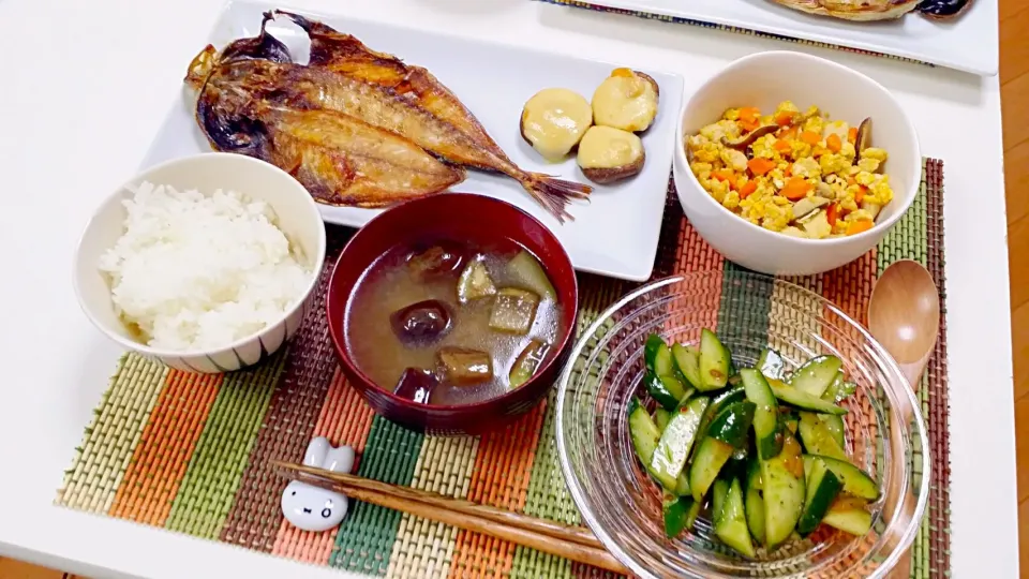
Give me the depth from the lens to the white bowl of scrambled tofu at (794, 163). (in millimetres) 565mm.
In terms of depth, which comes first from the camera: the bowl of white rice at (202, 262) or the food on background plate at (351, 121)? The bowl of white rice.
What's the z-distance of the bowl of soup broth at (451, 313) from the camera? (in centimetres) 52cm.
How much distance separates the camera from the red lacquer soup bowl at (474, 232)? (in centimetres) 54cm.
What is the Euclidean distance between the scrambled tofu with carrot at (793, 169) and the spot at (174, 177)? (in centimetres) 30cm.
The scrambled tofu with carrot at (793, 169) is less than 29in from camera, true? Yes.
